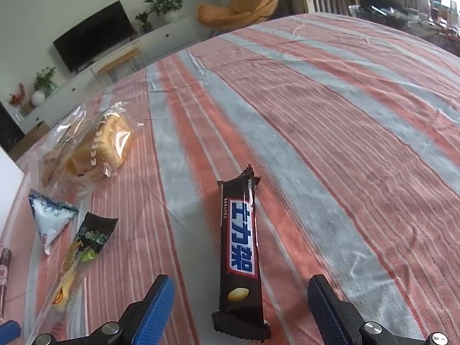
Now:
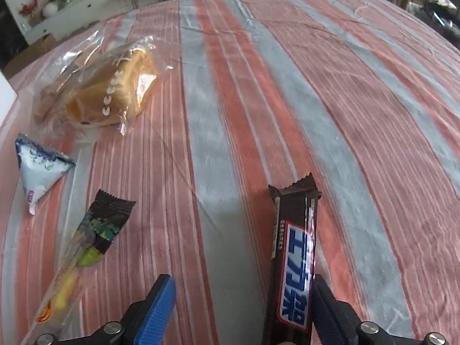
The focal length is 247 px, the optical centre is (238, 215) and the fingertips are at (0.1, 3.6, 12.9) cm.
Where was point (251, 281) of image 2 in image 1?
[212, 257]
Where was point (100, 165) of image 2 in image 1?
[97, 207]
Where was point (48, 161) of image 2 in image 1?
[56, 210]
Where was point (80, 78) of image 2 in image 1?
[72, 145]
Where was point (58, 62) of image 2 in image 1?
[54, 134]
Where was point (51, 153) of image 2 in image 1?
[58, 204]
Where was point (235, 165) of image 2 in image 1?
[194, 179]
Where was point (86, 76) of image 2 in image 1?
[77, 142]
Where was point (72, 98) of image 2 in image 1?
[68, 158]
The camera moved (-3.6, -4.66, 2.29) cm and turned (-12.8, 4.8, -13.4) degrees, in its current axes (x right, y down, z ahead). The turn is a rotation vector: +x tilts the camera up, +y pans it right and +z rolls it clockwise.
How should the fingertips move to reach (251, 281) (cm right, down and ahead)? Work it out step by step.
In image 1: (212, 257)
Lens distortion: small
Corrected for the turn = (212, 257) rotated by (12.8, -4.8, 13.4) degrees = (189, 192)
Parallax in y = 192 - 281 = -89 px
Pixels from centre = 192 - 215 = -23 px
Depth = (focal length * move down - pixels from centre * move ahead) / parallax = (247 * (-4.66) - (-23) * 2.29) / (-89) = (-1151.02 - (-52.67)) / (-89) = -1098.35 / (-89) = 12.3 cm
Right of the camera = (x - centre x) * depth / focal length = (251 - 238) * 12.3 / 247 = 0.6 cm
Down from the camera = (y - centre y) * depth / focal length = (281 - 215) * 12.3 / 247 = 3.3 cm
Offset = (right, down, depth) - fingertips = (0.6, 3.3, 12.3) - (0.1, 3.6, 12.9) = (0.5, -0.3, -0.6) cm
Between the fingers? yes
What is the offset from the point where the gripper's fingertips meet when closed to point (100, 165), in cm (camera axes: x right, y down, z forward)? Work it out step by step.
In image 1: (97, 207)
Lens distortion: significant, but it mostly cancels in the depth
Corrected for the turn = (97, 207) rotated by (12.8, -4.8, 13.4) degrees = (73, 110)
Parallax in y = 110 - 165 = -55 px
Pixels from centre = 110 - 215 = -105 px
Depth = (focal length * move down - pixels from centre * move ahead) / parallax = (247 * (-4.66) - (-105) * 2.29) / (-55) = (-1151.02 - (-240.45)) / (-55) = -910.57 / (-55) = 16.6 cm
Right of the camera: about -10.6 cm
Down from the camera: about -3.8 cm
Offset = (right, down, depth) - fingertips = (-10.6, -3.8, 16.6) - (0.1, 3.6, 12.9) = (-10.7, -7.4, 3.7) cm
Between the fingers? no
